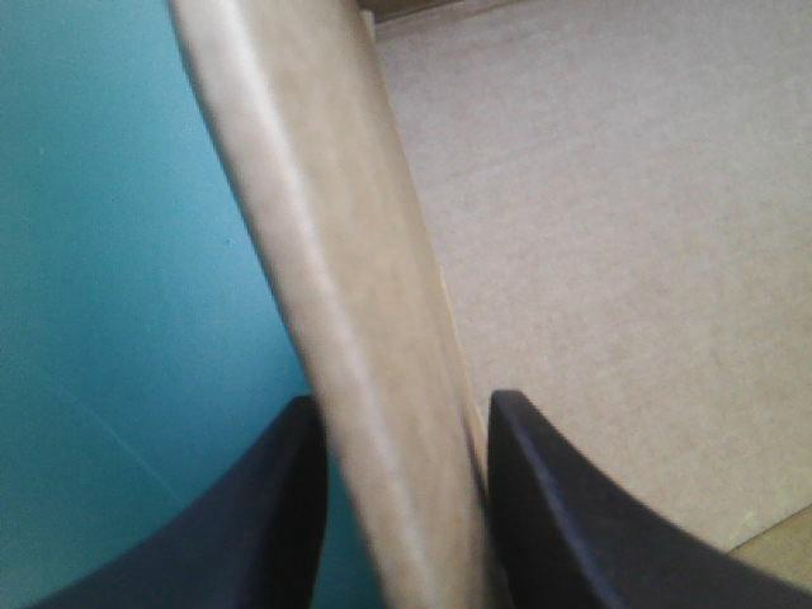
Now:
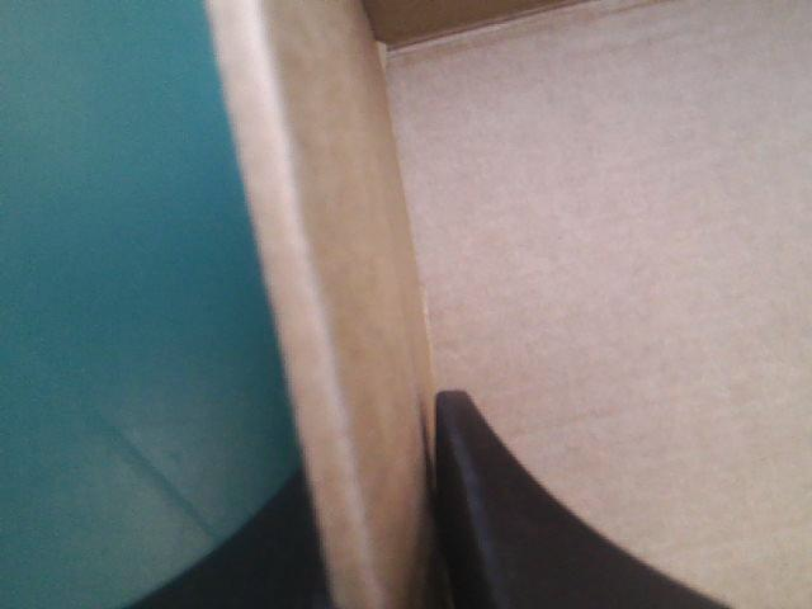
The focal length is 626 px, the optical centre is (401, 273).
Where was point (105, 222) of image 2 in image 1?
[86, 300]
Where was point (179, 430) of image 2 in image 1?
[120, 404]
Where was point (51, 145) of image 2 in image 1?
[59, 264]
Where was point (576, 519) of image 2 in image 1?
on the gripper
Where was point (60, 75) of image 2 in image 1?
[66, 232]
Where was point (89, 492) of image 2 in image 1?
[67, 442]
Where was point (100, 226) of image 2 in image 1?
[83, 302]
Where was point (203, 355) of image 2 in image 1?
[135, 364]
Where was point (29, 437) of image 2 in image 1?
[34, 414]
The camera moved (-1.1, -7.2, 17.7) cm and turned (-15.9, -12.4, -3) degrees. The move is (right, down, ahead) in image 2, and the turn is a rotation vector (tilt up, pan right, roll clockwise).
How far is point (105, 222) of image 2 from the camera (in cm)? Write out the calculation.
Same point in image 1: (86, 300)
Lens distortion: small
Without the rotation = (86, 300) rotated by (15.9, 12.4, 3) degrees = (239, 115)
Parallax in x = 239 - 105 = 134 px
Pixels from centre = 239 - 401 = -162 px
Depth = (focal length * move right - pixels from centre * move ahead) / parallax = (626 * (-1.1) - (-162) * 17.7) / 134 = (-688.6 - (-2867.4)) / 134 = 2178.8 / 134 = 16.3 cm
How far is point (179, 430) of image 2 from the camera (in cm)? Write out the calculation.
Same point in image 1: (120, 404)
Lens distortion: small
Without the rotation = (120, 404) rotated by (15.9, 12.4, 3) degrees = (273, 215)
Parallax in y = 215 - 430 = -215 px
Pixels from centre = 215 - 273 = -58 px
Depth = (focal length * move down - pixels from centre * move ahead) / parallax = (626 * (-7.2) - (-58) * 17.7) / (-215) = (-4507.2 - (-1026.6)) / (-215) = -3480.6 / (-215) = 16.2 cm
